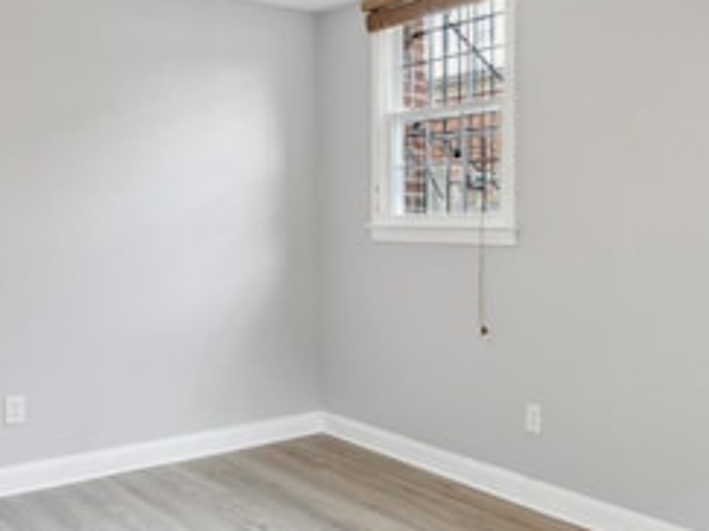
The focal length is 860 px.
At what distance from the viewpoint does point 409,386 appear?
4419 millimetres

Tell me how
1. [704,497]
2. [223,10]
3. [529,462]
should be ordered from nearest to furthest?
[704,497] < [529,462] < [223,10]

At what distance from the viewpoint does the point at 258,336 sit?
15.8ft

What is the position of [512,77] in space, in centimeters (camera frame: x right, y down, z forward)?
(70, -83, 373)

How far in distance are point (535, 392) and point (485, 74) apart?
1483 mm

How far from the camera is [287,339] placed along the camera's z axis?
492 centimetres

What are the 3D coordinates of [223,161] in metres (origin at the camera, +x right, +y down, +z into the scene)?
(-0.68, -0.56, 4.61)

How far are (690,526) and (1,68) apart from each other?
343 centimetres

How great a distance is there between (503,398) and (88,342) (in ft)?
6.47

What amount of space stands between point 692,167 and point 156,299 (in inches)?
104

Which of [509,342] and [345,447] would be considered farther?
[345,447]

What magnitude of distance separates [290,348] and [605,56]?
2450mm

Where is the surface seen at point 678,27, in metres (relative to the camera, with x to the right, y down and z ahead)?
(1.20, -0.88, 3.09)

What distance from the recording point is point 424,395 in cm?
433

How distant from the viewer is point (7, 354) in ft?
13.2

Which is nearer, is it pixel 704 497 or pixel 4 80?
pixel 704 497

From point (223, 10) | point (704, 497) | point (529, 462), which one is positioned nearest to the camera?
point (704, 497)

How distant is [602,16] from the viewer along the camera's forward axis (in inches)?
132

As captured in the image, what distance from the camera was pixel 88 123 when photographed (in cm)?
416

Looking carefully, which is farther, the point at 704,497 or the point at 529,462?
the point at 529,462

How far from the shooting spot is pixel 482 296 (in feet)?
13.0

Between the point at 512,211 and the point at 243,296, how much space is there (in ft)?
5.44

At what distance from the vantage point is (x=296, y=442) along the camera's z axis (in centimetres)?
484
